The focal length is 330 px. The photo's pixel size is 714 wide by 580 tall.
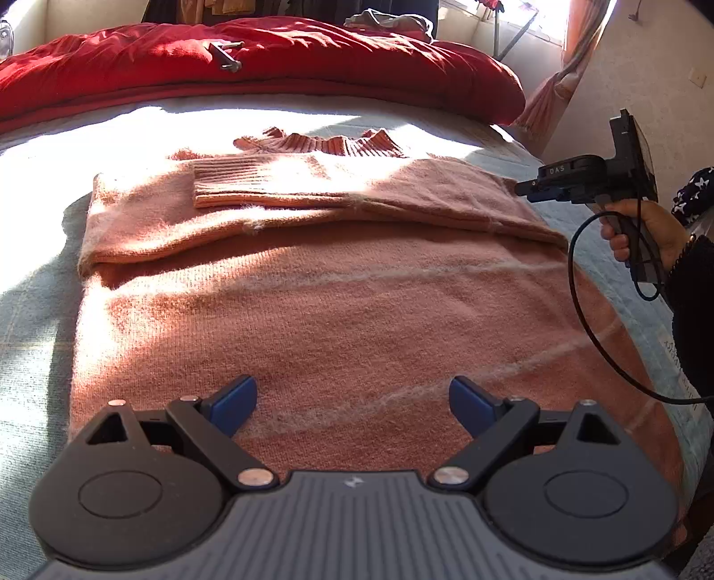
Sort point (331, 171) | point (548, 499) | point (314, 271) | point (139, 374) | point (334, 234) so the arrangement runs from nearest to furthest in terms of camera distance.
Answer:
point (548, 499) → point (139, 374) → point (314, 271) → point (334, 234) → point (331, 171)

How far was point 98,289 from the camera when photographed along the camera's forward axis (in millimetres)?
158

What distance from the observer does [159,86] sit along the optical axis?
1.374 ft

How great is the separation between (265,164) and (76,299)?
0.191 meters

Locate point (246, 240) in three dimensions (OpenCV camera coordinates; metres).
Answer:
(-0.072, -0.040, 0.213)

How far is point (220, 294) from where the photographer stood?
0.602 feet

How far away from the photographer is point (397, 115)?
537mm

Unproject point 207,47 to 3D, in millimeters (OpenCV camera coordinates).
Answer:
(-275, -479, 448)

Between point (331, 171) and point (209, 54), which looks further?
point (209, 54)

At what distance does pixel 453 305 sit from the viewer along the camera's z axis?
0.224 meters

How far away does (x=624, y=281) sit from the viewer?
388mm

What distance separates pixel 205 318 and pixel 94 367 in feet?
0.232

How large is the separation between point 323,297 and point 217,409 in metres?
0.114

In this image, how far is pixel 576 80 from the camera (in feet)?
3.922

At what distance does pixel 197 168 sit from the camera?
0.243 metres

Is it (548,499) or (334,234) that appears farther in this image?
(334,234)

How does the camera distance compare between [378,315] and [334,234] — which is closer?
[378,315]

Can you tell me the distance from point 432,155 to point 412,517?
44.9 cm

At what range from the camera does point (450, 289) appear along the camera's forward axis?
23.6 centimetres

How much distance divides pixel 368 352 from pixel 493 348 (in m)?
0.089

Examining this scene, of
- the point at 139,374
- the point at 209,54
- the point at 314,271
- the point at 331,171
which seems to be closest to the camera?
the point at 139,374

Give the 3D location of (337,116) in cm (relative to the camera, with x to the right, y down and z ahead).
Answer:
(-2.4, -28.5, 45.8)

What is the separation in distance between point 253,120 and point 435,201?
0.283m
